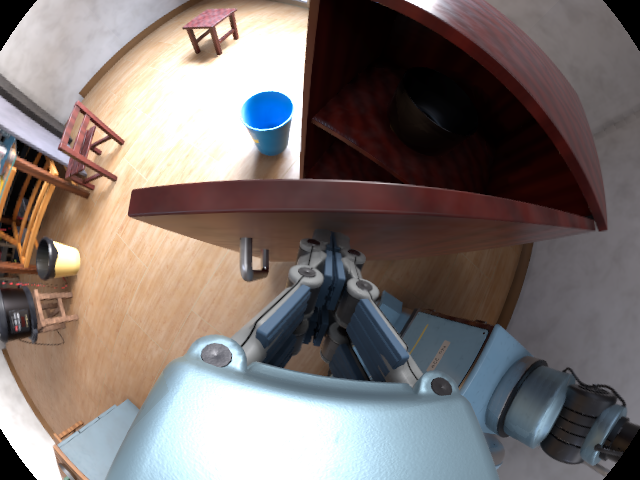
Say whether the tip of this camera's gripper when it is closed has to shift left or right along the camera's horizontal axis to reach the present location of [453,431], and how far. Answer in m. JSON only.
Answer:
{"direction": "right", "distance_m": 0.030}

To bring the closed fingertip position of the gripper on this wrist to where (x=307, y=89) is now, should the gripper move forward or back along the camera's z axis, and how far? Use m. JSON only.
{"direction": "forward", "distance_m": 0.240}

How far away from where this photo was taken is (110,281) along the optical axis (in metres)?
0.779

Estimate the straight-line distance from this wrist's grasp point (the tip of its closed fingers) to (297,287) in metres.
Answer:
0.065

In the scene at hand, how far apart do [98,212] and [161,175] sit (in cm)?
49.8

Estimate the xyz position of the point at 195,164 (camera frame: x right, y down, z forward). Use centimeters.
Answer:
(-58.7, -35.6, 90.2)

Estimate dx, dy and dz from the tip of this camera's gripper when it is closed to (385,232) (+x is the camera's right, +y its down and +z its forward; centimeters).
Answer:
(5.1, -2.7, 2.9)

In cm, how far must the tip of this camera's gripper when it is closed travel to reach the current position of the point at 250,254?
8.0

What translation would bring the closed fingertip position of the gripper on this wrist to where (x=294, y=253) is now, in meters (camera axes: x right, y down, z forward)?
(-0.049, 0.003, 0.258)

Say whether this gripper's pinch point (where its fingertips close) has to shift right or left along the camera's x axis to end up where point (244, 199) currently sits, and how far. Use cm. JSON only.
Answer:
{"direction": "left", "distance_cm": 4.0}

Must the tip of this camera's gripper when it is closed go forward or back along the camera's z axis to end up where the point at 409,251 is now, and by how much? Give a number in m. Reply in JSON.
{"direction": "forward", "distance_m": 0.263}

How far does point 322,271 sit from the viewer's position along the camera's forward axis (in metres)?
0.111

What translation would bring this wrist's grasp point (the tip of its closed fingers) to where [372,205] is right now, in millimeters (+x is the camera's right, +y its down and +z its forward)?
(25, -39, -34)

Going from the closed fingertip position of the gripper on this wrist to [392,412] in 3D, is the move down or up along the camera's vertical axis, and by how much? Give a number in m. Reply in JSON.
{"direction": "down", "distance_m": 0.018}

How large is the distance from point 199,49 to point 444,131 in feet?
5.378

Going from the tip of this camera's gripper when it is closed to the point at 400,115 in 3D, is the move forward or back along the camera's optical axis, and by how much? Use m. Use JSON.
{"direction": "forward", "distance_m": 0.293}

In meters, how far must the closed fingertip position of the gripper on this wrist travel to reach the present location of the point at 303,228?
0.033

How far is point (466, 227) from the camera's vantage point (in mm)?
152

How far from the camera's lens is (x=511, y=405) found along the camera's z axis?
0.237m

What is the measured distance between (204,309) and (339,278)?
92.5 cm
